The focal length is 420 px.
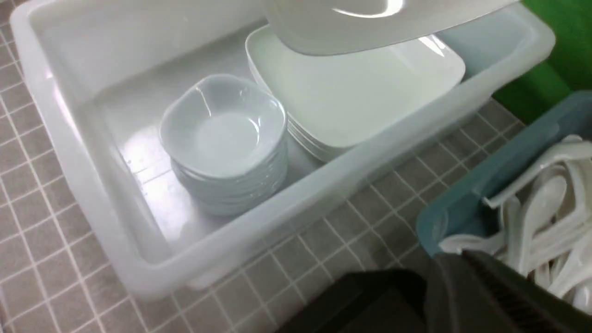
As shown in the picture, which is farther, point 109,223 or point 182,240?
point 182,240

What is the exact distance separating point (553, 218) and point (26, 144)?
0.668 meters

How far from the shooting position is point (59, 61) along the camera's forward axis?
516mm

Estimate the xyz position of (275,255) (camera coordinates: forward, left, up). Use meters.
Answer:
(0.490, 0.034, -0.095)

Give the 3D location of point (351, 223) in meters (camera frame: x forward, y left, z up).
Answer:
(0.508, -0.057, -0.059)

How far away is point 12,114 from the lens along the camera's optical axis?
595 millimetres

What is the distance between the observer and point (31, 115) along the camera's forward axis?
0.594 metres

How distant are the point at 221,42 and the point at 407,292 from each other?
458mm

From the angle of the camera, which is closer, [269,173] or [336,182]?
[336,182]

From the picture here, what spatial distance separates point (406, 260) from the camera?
0.484m

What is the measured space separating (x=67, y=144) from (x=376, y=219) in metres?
0.341

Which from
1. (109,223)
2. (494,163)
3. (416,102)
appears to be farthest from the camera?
(416,102)

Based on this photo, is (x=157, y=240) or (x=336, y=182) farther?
(x=157, y=240)

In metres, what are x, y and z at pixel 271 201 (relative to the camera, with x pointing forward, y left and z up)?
(0.369, 0.029, -0.024)

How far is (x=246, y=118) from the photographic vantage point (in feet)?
1.550

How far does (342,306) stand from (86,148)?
297 millimetres

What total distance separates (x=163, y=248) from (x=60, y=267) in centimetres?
12.4

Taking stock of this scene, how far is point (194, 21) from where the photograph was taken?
0.614 metres

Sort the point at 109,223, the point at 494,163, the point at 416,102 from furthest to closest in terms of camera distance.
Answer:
the point at 416,102 > the point at 494,163 > the point at 109,223

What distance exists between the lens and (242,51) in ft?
2.129

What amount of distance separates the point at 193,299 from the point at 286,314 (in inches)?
4.14

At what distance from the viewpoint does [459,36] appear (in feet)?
1.812

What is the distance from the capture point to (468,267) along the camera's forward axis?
0.095 metres
